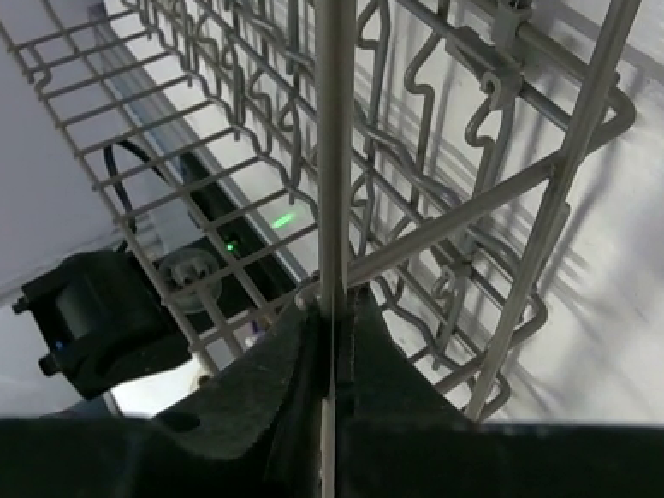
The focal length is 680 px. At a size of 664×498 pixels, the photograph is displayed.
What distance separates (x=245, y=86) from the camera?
362 millimetres

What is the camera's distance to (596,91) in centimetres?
13.3

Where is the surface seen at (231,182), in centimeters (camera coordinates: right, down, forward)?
(-7.0, -4.7, 47.2)

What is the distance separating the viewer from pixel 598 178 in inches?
6.98

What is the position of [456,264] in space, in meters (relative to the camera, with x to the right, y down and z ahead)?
(0.045, 0.005, 0.242)

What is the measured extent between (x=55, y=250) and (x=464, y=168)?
680mm

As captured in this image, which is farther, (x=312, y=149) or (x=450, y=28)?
(x=312, y=149)

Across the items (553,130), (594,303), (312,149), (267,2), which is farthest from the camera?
(312,149)

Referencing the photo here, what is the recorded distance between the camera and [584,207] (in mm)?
186

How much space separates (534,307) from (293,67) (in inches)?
6.00

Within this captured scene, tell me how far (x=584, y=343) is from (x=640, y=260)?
4.6cm

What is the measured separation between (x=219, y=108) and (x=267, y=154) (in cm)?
6.4

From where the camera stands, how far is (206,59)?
1.245ft

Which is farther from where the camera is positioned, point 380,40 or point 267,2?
point 267,2

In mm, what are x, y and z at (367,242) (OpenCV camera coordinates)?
(16, -4, 312)

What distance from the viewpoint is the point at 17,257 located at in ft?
2.545

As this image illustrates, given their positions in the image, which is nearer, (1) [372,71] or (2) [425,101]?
(2) [425,101]

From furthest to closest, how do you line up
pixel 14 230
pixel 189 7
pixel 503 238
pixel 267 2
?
pixel 14 230 > pixel 189 7 > pixel 267 2 > pixel 503 238

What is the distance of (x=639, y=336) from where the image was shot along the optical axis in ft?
0.628

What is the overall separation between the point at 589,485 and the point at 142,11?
494mm

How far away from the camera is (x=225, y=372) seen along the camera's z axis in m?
0.094

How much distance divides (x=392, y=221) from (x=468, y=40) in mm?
115

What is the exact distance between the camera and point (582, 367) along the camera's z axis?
8.74 inches
